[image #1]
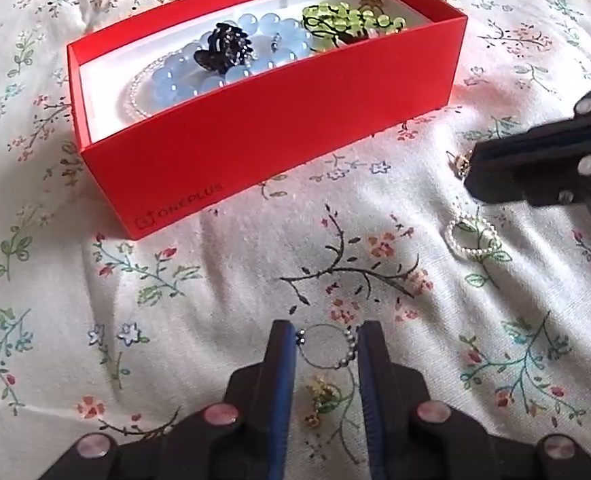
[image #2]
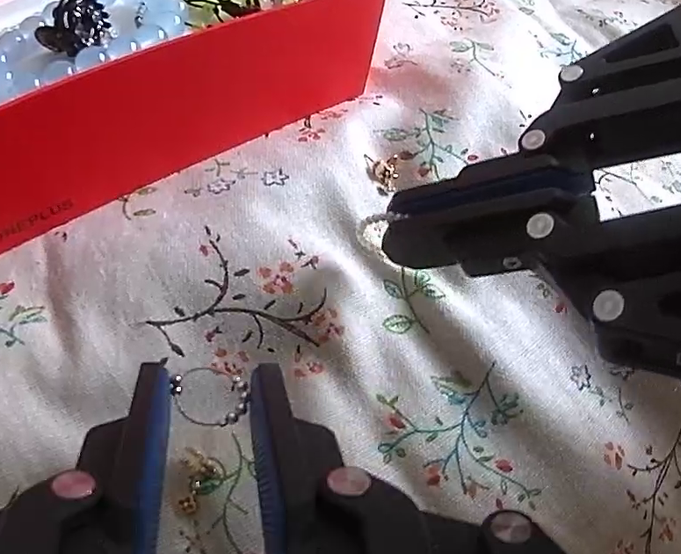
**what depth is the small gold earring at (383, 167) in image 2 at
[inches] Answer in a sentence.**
Relative to the camera, the small gold earring at (383, 167) in image 2 sits at a depth of 7.7 inches.

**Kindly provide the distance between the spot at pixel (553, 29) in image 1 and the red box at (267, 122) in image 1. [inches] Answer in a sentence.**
distance from the spot at pixel (553, 29) in image 1 to the red box at (267, 122) in image 1 is roughly 9.4 inches

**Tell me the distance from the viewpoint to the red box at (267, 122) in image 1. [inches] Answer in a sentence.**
The red box at (267, 122) in image 1 has a depth from the camera of 6.4 inches.

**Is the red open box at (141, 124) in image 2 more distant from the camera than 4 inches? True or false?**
true

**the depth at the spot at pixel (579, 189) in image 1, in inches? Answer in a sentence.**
The distance from the camera to the spot at pixel (579, 189) in image 1 is 3.9 inches.

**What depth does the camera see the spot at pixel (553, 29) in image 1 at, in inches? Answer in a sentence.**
From the look of it, the spot at pixel (553, 29) in image 1 is 9.3 inches from the camera.

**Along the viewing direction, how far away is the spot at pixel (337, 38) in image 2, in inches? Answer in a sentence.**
The spot at pixel (337, 38) in image 2 is at a depth of 7.3 inches.

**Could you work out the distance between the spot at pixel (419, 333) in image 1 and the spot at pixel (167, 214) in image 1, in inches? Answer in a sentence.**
A string stretched from the spot at pixel (419, 333) in image 1 to the spot at pixel (167, 214) in image 1 would measure 4.4 inches.

